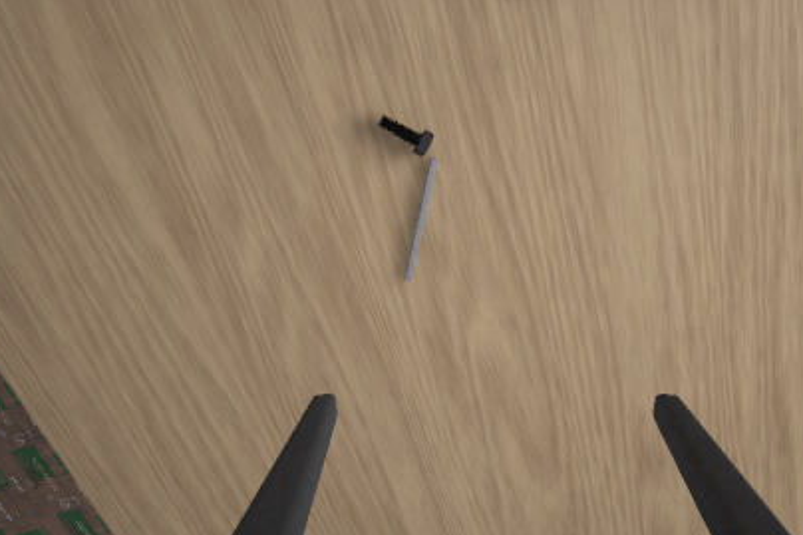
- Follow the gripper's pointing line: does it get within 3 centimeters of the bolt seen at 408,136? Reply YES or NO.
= NO
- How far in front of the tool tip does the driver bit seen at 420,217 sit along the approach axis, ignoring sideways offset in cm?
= 19.1
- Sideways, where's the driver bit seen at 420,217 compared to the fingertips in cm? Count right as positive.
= -2.9
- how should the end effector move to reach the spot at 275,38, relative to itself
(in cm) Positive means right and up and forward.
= [-10.1, 7.4, 19.1]
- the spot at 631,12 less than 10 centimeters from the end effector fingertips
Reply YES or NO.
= NO
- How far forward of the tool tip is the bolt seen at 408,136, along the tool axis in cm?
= 18.5
